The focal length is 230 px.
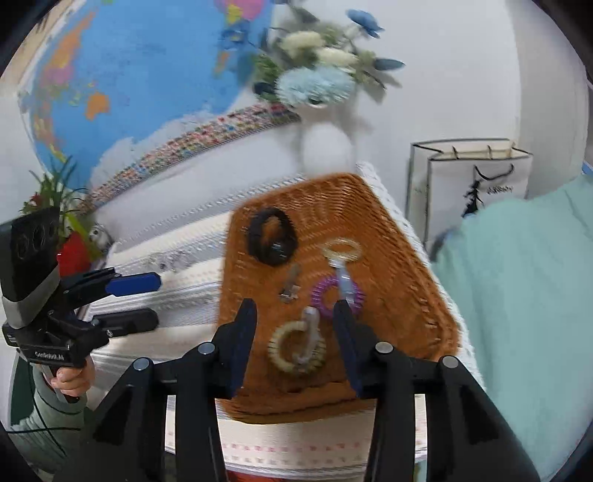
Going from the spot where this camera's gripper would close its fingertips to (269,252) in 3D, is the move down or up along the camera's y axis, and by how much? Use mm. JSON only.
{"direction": "up", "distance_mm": 30}

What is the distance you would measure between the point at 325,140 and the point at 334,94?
8.0 cm

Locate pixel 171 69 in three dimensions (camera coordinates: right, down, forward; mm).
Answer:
(-242, -346, 293)

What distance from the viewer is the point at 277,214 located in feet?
0.917

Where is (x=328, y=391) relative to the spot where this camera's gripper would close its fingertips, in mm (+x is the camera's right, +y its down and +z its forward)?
(24, 77, 22)

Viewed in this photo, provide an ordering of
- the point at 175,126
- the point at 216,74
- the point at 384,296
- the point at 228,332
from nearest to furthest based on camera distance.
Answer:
1. the point at 228,332
2. the point at 384,296
3. the point at 216,74
4. the point at 175,126

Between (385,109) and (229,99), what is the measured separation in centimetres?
30.7

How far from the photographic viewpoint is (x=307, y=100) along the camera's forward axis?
260 mm

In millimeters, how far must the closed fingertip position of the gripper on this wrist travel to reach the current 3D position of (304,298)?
111

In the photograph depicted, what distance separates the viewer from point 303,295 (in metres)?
0.241

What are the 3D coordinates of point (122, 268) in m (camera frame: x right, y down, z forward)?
(-0.425, 0.053, 0.441)

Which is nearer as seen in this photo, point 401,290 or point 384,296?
point 401,290

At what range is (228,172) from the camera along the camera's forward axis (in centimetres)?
46.8

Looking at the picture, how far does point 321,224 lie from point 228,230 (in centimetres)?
13.3

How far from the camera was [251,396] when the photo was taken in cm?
15.5

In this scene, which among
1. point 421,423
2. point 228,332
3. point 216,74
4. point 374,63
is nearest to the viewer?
point 228,332

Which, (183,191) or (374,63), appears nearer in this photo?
(374,63)

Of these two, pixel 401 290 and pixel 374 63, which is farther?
pixel 374 63

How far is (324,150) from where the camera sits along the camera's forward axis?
332 millimetres

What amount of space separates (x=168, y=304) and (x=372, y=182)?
407mm

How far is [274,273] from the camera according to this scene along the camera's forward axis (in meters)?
0.283

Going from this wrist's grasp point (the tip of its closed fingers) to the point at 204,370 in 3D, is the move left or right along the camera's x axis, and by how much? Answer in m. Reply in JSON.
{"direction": "left", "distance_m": 0.031}

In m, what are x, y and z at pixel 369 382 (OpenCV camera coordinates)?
(0.024, 0.045, 0.063)

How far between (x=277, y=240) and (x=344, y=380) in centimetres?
19.0

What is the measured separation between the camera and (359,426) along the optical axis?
0.150 metres

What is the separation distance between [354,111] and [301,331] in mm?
399

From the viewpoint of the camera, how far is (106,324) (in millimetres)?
111
